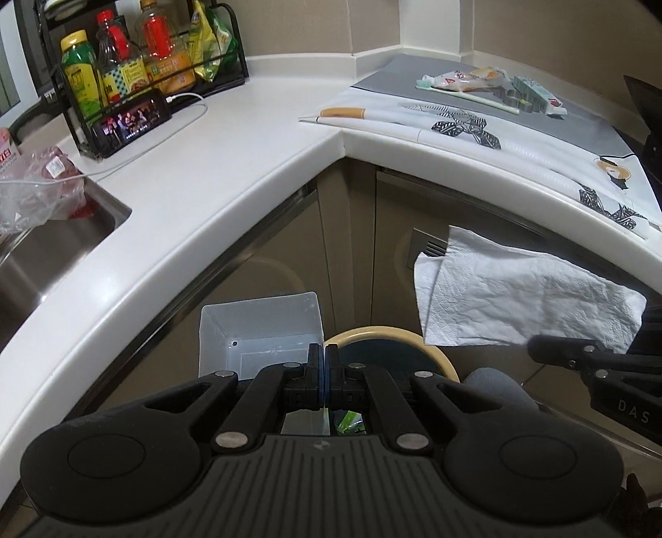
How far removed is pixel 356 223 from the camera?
1.623 feet

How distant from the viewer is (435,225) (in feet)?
1.306

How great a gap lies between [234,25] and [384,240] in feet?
1.975

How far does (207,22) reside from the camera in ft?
1.591

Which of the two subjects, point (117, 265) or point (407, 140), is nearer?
point (117, 265)

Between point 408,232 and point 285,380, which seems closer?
point 285,380

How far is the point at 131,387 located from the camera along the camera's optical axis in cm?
25.4

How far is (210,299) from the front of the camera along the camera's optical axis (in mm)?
310

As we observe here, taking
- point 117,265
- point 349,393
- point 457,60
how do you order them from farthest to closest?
point 457,60 > point 117,265 > point 349,393

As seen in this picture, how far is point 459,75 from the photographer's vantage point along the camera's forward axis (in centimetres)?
47.2

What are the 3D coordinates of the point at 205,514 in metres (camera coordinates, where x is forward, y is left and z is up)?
(0.036, 0.019, -0.039)

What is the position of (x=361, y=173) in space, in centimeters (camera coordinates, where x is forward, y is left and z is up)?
(41.7, -5.1, 14.5)

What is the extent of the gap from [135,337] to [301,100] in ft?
1.420

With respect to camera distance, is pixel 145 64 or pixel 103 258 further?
pixel 145 64

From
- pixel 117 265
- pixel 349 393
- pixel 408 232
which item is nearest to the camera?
pixel 349 393

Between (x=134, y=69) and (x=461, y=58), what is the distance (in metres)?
0.706

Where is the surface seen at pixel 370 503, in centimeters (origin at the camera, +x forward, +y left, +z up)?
(4.1, -0.8, -3.8)

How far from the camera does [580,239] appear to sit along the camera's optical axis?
0.243 meters

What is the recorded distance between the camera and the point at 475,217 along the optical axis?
347 mm

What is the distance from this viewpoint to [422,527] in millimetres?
35

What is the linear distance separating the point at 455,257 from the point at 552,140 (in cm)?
32.0

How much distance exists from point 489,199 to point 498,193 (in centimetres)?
1.5

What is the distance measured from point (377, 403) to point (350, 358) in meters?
0.535
